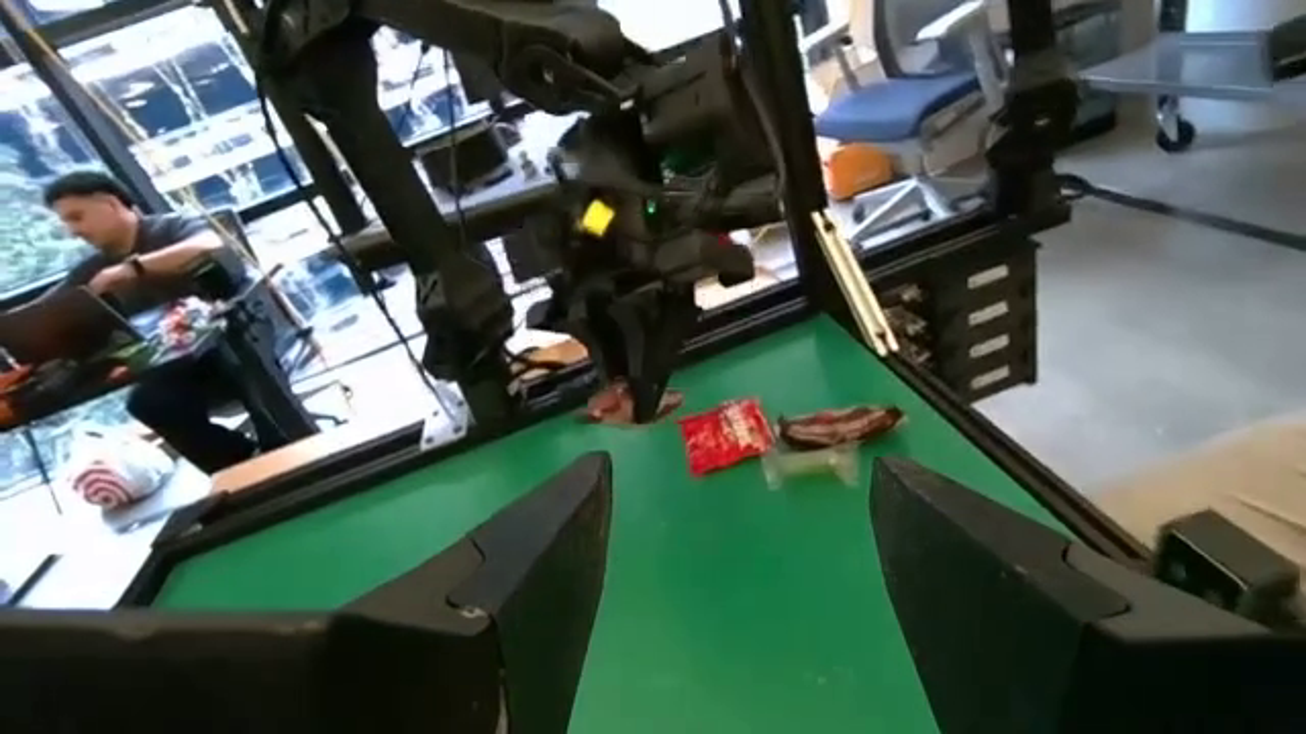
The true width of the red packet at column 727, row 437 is 2.8 in.
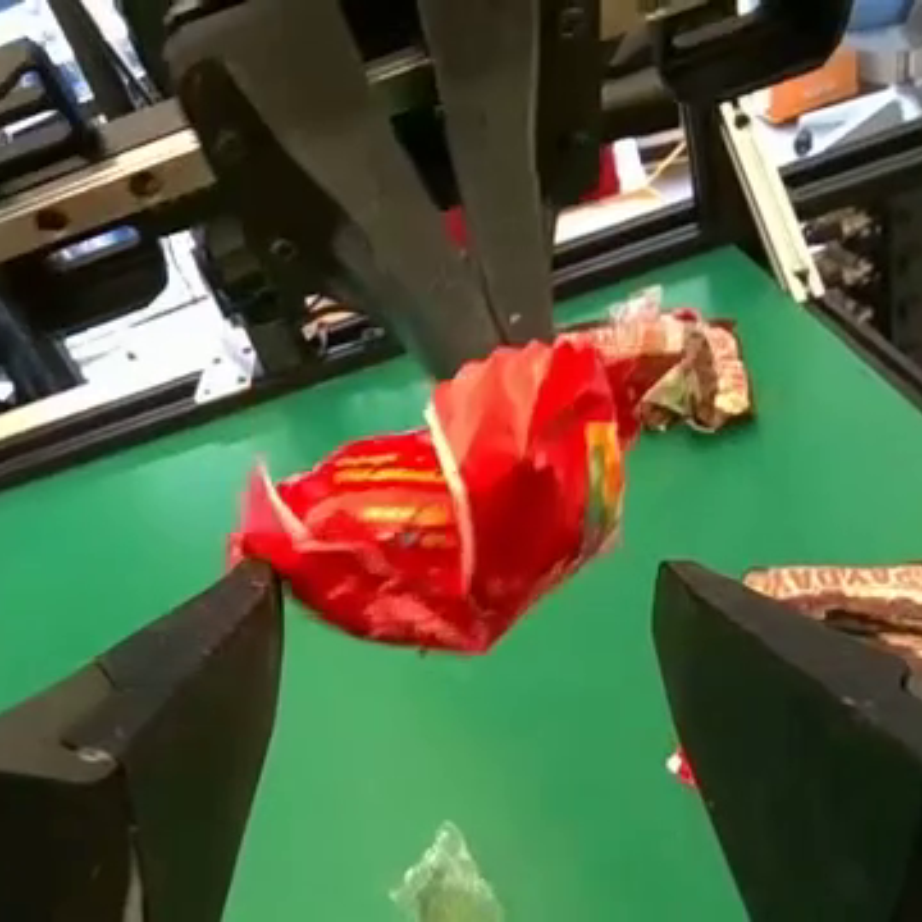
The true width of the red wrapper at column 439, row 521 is 1.0 in.
